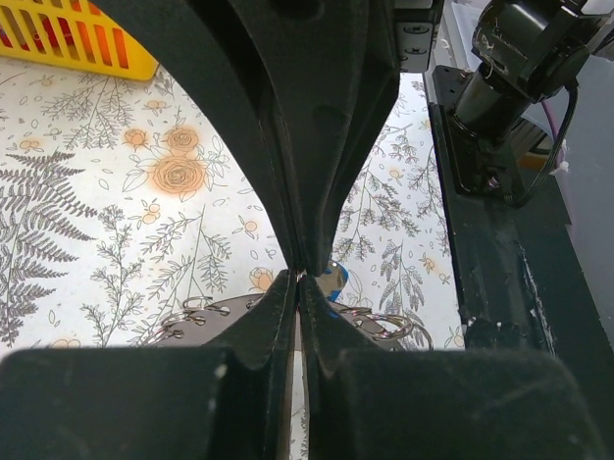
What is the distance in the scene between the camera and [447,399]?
31 mm

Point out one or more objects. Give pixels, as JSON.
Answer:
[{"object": "blue-headed key", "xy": [335, 282]}]

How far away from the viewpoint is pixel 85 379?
31 millimetres

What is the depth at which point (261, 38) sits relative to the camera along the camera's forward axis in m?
0.070

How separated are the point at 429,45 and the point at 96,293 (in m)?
0.244

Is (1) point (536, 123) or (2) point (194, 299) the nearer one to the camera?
(2) point (194, 299)

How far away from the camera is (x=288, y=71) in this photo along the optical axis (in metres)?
0.077

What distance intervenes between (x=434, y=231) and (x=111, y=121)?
29.9cm

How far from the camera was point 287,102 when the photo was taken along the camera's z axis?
0.282ft

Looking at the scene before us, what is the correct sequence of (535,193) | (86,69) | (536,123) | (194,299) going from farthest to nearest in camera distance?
1. (536,123)
2. (535,193)
3. (86,69)
4. (194,299)

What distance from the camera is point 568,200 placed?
39.0 cm

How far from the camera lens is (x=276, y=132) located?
0.326 ft

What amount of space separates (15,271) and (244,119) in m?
0.243

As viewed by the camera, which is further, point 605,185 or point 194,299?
point 605,185

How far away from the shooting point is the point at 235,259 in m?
0.285

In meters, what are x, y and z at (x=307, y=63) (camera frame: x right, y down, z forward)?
(0.000, -0.032, 0.074)

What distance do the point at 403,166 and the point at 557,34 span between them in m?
0.151

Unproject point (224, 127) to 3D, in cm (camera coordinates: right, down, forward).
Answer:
(-2.1, -2.7, 9.9)
